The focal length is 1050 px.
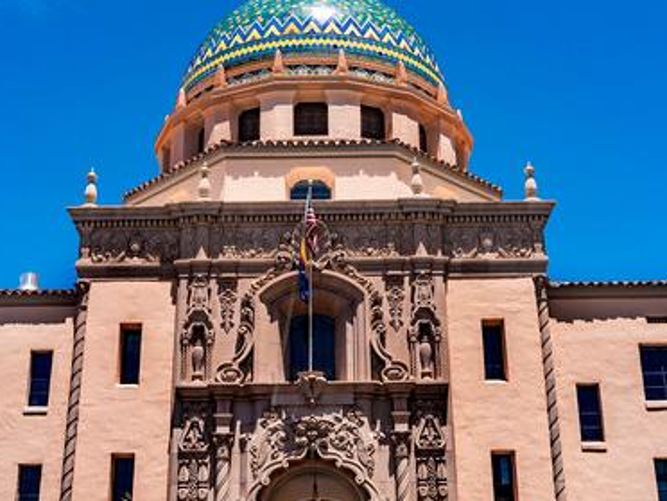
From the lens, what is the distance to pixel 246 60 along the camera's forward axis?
1408 inches

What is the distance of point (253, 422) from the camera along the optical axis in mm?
26230

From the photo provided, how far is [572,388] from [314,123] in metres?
12.2

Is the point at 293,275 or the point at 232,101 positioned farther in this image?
the point at 232,101

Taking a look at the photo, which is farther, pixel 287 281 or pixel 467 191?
pixel 467 191

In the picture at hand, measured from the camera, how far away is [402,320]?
27302mm

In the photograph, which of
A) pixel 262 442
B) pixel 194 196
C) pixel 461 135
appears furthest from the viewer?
pixel 461 135

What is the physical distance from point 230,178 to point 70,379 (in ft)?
24.4

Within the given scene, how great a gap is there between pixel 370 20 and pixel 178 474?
1809cm

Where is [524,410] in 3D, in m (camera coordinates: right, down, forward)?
(4.77, 3.98, 26.47)

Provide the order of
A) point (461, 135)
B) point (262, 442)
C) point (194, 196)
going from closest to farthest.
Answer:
point (262, 442) → point (194, 196) → point (461, 135)

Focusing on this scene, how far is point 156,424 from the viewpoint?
26346mm

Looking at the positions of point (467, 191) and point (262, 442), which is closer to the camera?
point (262, 442)

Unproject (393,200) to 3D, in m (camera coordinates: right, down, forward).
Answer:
(1.61, -1.35, 28.29)

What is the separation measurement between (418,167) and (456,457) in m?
8.28

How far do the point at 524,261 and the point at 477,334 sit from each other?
2480 millimetres

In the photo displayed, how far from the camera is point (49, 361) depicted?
27787mm

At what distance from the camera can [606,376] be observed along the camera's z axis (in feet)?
89.9

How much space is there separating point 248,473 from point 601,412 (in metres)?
9.11

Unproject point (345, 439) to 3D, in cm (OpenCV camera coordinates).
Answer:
(28, 460, 2587)

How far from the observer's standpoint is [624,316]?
28.1 m

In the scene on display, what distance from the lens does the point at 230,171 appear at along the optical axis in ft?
101

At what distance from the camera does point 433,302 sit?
2743cm
